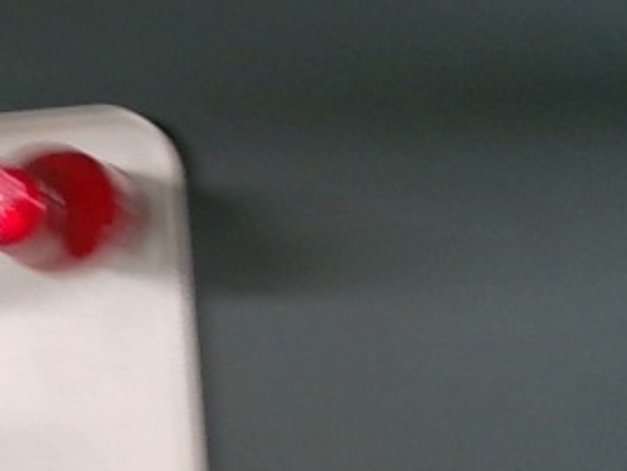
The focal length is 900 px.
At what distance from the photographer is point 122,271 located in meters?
0.456

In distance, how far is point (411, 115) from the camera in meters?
0.470

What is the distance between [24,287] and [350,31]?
8.35 inches

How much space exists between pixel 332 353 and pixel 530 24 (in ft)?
0.631

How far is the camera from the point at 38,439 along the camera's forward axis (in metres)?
0.451

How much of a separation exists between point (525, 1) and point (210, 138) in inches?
6.75

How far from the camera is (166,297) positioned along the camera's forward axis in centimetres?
45.8

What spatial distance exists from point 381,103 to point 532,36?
0.270 ft

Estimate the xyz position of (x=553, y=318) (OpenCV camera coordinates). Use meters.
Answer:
(0.120, 0.043, 0.473)

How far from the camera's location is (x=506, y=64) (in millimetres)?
474

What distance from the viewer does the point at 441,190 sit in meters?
0.470

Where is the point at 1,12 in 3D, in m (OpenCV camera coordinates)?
(-0.161, -0.115, 0.454)

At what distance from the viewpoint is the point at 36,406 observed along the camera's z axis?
1.480 feet

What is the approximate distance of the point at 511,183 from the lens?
473mm
